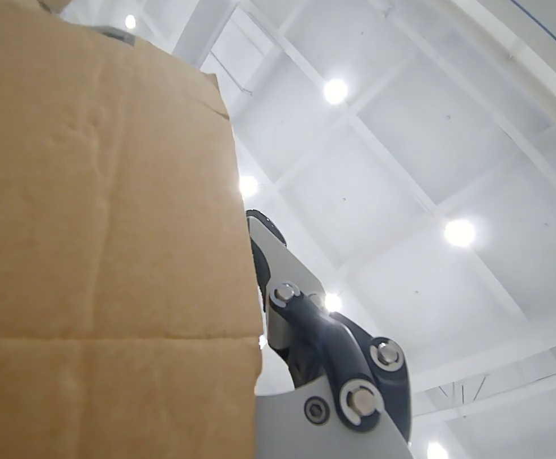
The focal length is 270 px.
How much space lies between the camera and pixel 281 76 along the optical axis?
5.471m

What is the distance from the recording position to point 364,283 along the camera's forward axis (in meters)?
5.808

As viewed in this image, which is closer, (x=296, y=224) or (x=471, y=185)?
(x=471, y=185)

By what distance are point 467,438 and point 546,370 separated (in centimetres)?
195.8

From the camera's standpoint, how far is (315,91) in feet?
17.436

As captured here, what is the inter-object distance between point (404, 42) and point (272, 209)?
3910 mm

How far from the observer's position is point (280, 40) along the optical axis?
519.7 centimetres

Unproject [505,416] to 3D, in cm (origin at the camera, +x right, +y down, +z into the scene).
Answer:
(408.6, 334.5, 483.1)

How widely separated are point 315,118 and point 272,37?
1.843 m

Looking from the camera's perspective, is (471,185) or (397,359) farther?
(471,185)

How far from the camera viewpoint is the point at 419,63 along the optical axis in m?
4.345

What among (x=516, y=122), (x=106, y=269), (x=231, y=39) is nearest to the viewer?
(x=106, y=269)

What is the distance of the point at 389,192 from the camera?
17.552 ft

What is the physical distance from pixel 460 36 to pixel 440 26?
13.14 inches

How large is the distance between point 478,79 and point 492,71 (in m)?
0.205

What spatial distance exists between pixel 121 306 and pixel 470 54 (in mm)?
5669

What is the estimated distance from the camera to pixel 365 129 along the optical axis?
5.126 meters

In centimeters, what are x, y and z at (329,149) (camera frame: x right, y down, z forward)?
(104.8, -164.3, 561.1)

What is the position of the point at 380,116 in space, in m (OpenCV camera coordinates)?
(1.826, -2.007, 4.854)

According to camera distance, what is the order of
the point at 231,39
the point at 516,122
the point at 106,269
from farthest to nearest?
the point at 231,39, the point at 516,122, the point at 106,269

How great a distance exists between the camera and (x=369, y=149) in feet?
17.293

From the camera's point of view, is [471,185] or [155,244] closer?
[155,244]

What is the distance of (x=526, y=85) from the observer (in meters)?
3.898
